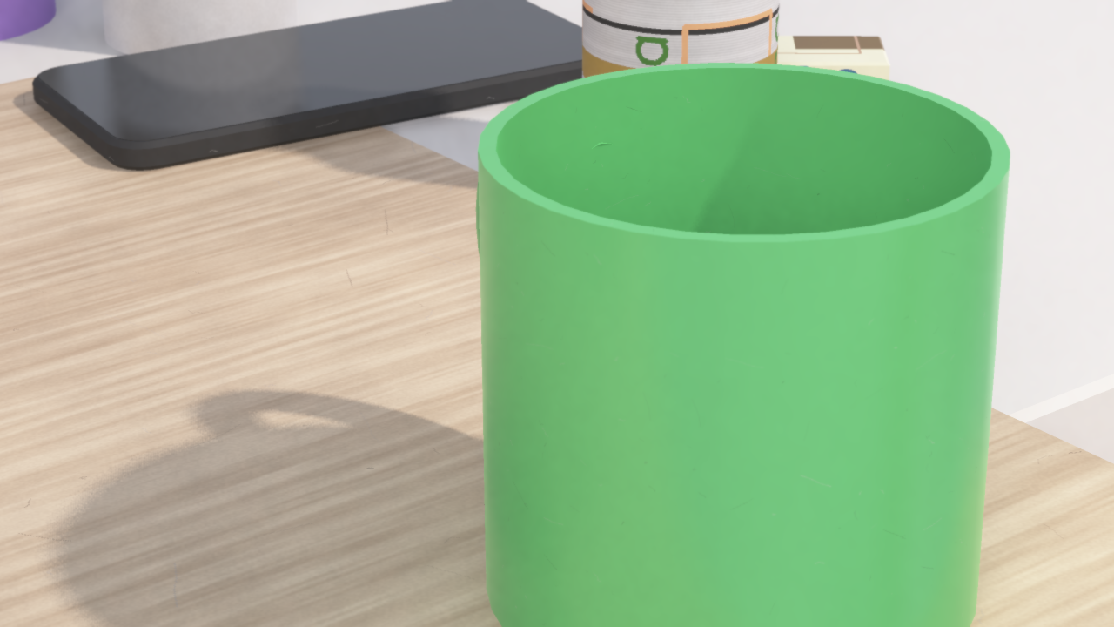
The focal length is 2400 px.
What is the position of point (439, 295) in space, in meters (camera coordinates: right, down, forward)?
(-0.027, -0.004, 0.557)

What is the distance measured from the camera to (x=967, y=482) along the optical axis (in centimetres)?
40.2

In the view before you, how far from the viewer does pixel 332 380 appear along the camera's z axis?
20.28 inches

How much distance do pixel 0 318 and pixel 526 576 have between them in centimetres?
18.9

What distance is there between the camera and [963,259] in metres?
0.379

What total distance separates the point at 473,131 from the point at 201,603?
0.259m

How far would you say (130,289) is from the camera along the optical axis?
561mm

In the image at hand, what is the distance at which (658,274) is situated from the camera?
0.368 metres

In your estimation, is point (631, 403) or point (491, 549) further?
point (491, 549)

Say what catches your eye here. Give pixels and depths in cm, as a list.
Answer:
- phone [310,80]: 67.7 cm

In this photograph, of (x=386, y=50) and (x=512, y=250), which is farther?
(x=386, y=50)

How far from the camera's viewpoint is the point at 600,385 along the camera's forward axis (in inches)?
14.96

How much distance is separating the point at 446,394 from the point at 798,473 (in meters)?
0.144

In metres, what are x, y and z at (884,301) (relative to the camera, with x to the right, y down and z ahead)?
(0.051, -0.002, 0.371)

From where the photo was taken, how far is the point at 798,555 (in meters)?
0.385

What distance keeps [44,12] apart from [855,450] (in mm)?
446

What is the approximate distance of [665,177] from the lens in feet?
1.469
